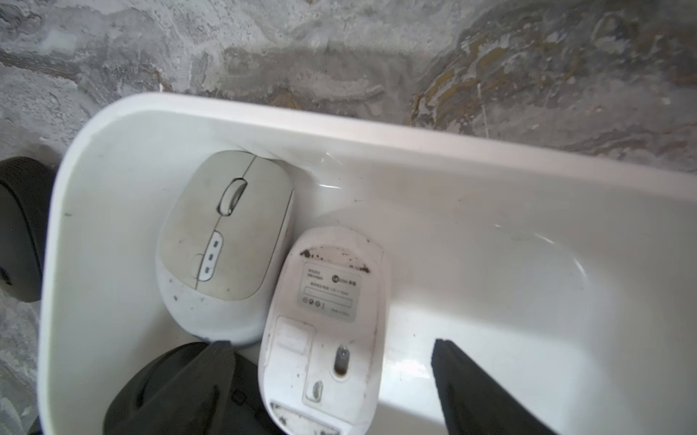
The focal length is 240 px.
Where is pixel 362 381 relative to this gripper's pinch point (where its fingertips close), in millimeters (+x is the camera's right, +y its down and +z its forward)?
(12, 18, 13)

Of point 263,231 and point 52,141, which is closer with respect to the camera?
point 263,231

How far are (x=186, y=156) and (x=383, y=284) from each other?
4.39 inches

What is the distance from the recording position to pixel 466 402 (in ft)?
0.245

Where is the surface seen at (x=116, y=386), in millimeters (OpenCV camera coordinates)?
(-103, 76, 115)

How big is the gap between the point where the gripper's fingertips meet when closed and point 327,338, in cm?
1.6

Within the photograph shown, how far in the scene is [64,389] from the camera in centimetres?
10.4

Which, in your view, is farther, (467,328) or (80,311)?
(467,328)

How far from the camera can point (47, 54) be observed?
0.608ft

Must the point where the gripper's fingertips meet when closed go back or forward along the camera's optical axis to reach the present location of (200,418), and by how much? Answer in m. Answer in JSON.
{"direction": "back", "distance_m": 0.017}

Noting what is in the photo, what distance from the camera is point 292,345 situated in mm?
110

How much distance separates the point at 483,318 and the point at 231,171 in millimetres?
146

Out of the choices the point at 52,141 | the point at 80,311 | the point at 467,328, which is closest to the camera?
the point at 80,311

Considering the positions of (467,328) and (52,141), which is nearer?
(467,328)

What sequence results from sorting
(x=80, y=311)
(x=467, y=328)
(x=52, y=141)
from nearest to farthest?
(x=80, y=311) → (x=467, y=328) → (x=52, y=141)

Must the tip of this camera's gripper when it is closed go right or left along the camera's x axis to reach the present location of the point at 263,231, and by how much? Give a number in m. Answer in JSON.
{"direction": "left", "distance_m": 0.034}

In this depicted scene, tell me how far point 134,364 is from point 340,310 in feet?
0.356

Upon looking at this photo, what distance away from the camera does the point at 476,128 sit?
123mm

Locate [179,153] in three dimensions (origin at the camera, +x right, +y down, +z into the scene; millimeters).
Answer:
(-75, -28, 119)

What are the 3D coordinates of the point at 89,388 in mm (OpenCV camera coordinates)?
(-109, 72, 108)

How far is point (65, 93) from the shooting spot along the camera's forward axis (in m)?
0.183

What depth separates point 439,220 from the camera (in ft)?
0.422

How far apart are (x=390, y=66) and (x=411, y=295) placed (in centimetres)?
11.6

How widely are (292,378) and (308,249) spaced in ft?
0.175

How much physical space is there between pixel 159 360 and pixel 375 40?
189 mm

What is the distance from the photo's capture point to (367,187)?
13.4cm

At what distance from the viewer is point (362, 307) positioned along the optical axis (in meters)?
0.110
